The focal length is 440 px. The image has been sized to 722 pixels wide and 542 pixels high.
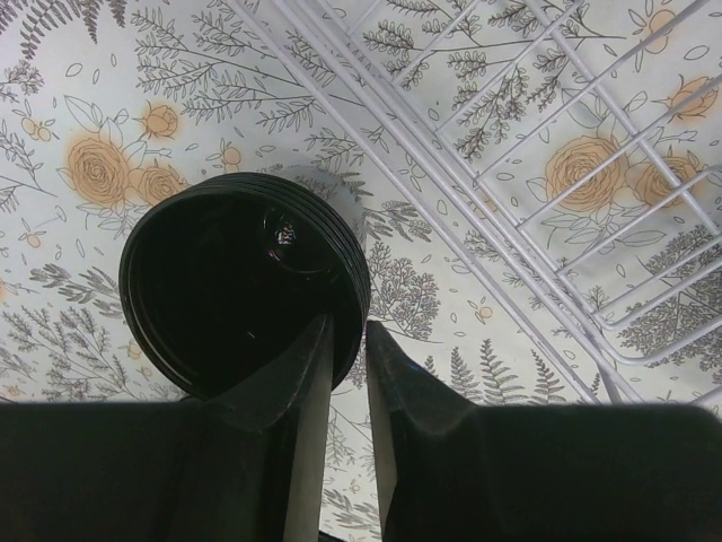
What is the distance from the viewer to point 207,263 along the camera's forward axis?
0.194m

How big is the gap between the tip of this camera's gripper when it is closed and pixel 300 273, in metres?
0.086

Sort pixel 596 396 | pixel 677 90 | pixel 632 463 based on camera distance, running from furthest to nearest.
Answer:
pixel 596 396, pixel 677 90, pixel 632 463

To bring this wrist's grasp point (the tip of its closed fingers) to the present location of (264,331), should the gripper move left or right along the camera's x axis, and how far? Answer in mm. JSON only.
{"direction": "left", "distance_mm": 39}

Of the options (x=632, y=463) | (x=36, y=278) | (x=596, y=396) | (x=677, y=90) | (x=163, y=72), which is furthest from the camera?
(x=36, y=278)

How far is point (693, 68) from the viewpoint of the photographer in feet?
0.665

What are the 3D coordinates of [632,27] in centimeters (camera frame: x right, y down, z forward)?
(12.8, -11.3, 20.0)

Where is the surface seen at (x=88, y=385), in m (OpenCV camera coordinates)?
(-0.207, 0.087, 0.344)

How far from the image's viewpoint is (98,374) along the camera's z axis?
33.7 cm

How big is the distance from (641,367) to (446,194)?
6.38 inches

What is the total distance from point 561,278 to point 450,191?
0.079 metres

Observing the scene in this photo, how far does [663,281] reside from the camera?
244 millimetres

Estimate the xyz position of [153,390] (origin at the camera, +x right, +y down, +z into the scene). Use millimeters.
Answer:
(-151, 87, 335)

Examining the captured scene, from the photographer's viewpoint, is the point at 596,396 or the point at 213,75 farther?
the point at 596,396

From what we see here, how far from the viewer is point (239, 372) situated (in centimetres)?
18.4

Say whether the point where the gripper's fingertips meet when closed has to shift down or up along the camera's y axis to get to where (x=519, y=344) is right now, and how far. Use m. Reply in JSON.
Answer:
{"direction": "down", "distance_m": 0.025}

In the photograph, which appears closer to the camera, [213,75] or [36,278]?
[213,75]

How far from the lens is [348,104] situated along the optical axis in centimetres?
23.2

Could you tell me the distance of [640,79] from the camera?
0.207 m

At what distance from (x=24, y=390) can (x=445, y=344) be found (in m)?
0.341

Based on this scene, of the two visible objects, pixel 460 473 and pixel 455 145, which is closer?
pixel 460 473

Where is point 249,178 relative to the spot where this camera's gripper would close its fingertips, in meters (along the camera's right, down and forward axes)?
(-0.037, -0.054, 0.018)

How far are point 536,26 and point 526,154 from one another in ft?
0.193

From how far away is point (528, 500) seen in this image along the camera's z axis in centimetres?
3.0

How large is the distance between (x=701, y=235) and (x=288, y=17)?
0.242 m

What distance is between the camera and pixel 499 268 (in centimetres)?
25.5

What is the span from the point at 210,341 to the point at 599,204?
207 millimetres
